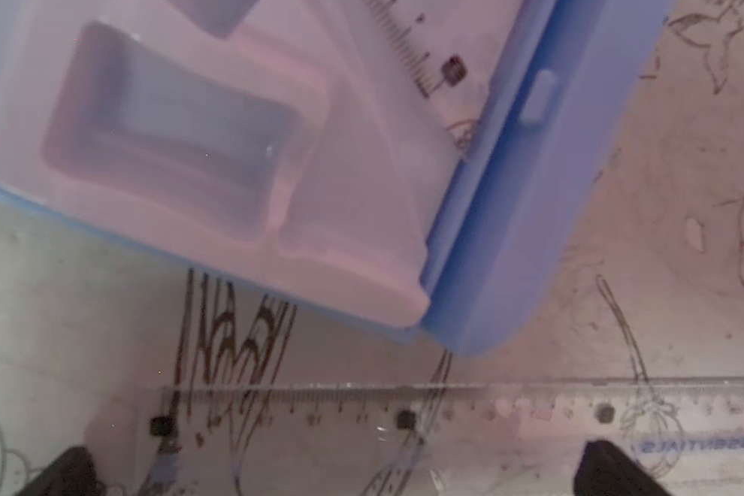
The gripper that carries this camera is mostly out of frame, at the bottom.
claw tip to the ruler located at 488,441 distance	41 mm.
